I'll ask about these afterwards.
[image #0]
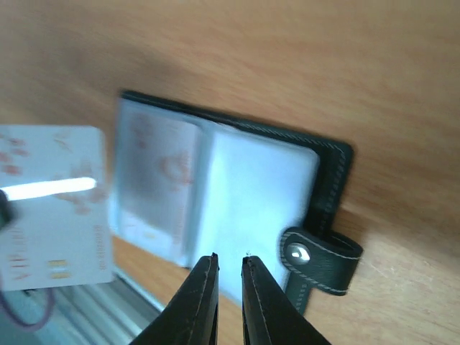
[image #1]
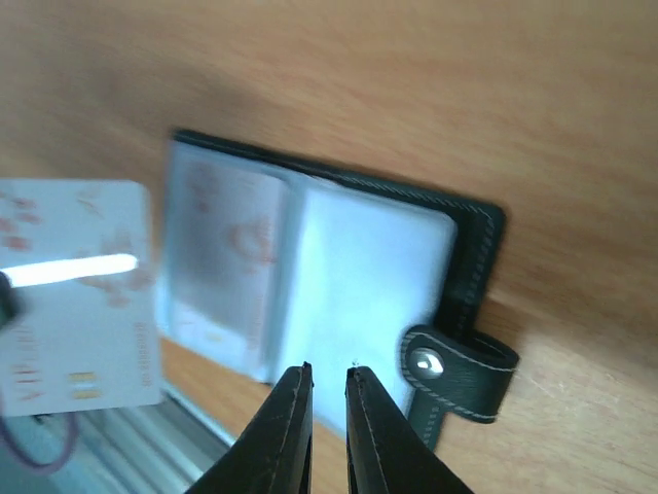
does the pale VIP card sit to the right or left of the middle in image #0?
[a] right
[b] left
[b]
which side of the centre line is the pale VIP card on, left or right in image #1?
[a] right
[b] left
[b]
